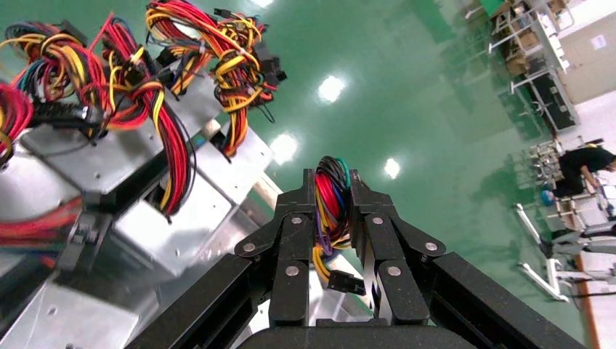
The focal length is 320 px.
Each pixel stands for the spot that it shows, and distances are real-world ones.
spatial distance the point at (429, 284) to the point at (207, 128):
288 millimetres
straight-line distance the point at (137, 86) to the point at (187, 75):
65 millimetres
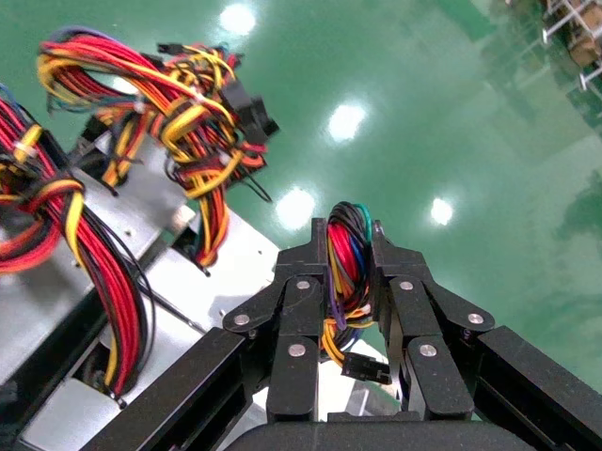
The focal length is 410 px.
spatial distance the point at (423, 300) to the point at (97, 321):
185 millimetres
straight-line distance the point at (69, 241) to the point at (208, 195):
77 millimetres
